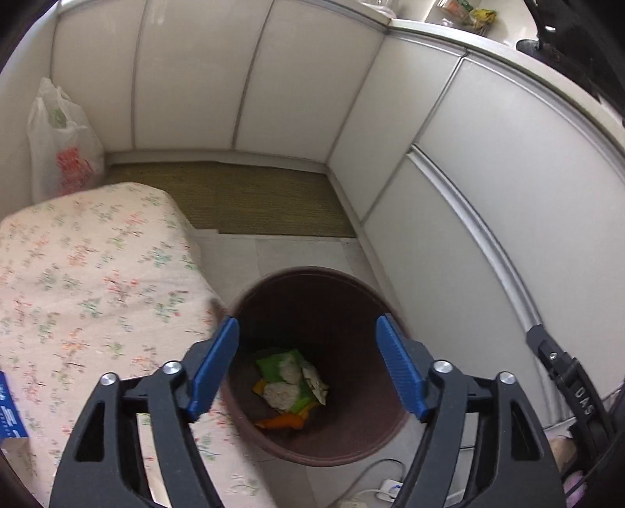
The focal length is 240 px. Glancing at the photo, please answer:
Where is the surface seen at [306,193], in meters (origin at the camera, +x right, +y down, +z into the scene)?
(-0.007, -0.266, 0.956)

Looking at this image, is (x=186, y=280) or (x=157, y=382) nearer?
(x=157, y=382)

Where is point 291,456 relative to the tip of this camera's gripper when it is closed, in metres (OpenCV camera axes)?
(-0.016, 0.161, 0.048)

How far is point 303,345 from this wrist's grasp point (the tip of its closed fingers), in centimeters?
40.2

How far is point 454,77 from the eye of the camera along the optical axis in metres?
0.374

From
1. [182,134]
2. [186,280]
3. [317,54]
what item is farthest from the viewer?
[182,134]

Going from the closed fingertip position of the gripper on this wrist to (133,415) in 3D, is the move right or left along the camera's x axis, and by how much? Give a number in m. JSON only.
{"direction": "left", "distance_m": 0.061}

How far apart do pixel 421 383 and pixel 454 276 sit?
48.4 cm

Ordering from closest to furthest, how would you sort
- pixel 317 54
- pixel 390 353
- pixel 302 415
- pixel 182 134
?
pixel 390 353 < pixel 302 415 < pixel 317 54 < pixel 182 134

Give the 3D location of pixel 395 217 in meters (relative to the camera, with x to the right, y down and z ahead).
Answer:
(0.244, -0.116, 0.635)

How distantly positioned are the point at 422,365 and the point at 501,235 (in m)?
0.436

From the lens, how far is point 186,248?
1.131ft

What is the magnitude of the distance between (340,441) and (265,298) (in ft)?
0.796

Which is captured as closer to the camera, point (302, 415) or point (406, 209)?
point (302, 415)

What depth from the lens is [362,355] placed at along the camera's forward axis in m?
0.390

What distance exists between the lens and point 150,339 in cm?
23.1

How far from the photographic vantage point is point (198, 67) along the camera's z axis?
52.9 cm

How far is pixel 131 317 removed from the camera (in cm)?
23.5

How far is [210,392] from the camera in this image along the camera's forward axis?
7.1cm

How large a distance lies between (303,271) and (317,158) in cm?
79.2

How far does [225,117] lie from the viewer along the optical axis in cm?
72.3

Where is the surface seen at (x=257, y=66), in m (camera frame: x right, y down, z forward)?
(-0.166, -0.634, 0.593)

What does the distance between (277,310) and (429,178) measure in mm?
463

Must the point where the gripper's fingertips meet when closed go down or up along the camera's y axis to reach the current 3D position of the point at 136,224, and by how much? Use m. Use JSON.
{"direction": "up", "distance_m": 0.091}

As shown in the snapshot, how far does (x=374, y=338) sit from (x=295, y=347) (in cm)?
22.3

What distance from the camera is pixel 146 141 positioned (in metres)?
0.682

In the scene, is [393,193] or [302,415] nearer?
[302,415]
